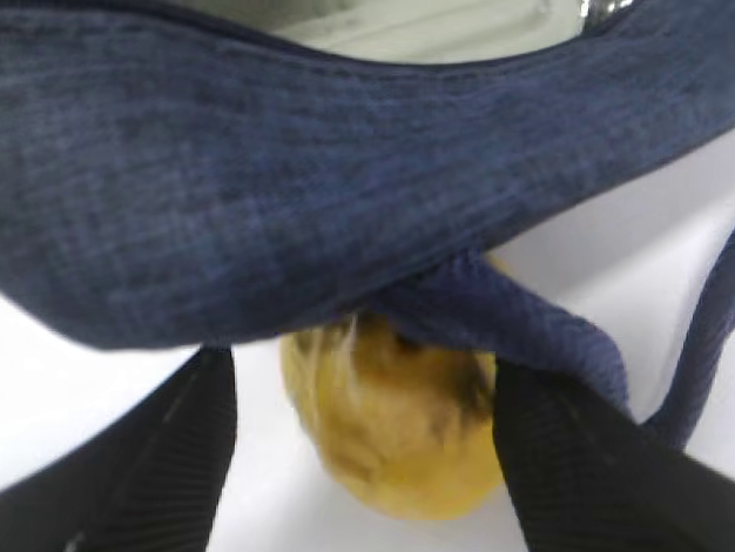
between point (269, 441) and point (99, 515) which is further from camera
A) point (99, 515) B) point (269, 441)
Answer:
B
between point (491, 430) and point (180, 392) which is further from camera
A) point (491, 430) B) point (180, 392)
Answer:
A
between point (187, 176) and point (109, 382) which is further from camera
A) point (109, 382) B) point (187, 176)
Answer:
A
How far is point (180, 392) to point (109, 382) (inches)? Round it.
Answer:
5 inches
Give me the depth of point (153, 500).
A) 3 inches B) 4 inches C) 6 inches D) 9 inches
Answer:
A
